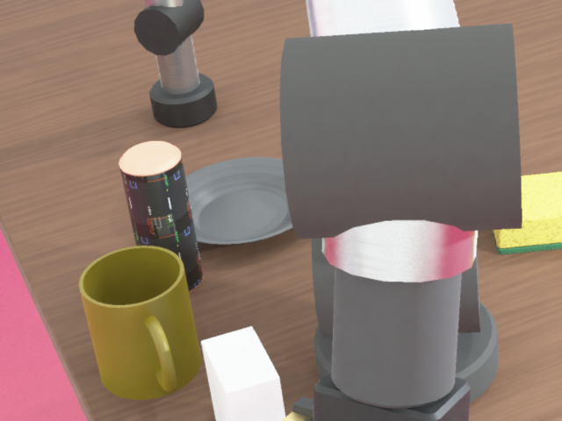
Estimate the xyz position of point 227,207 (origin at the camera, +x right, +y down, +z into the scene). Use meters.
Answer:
(-0.051, -0.003, 1.377)

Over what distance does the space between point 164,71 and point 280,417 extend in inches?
21.85

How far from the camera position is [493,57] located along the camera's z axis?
0.724 m

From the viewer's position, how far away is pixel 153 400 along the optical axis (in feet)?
3.787

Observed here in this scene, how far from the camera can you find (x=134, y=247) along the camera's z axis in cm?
117.5

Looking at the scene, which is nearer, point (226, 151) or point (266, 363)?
point (266, 363)

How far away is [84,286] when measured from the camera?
1.148 m

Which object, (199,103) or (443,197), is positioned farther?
(199,103)

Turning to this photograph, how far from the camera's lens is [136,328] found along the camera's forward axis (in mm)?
1118

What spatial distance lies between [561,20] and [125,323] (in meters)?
0.744

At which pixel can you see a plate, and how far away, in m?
(239, 201), 1.384 m

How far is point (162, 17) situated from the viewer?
4.790 ft

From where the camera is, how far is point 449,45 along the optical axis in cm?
73.5

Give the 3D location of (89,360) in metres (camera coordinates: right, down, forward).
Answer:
(-0.161, 0.125, 1.209)

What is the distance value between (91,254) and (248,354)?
1.073 feet

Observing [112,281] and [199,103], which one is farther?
[199,103]

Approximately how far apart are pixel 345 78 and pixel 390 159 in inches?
1.86

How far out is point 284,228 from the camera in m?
1.309

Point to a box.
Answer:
[242,378]
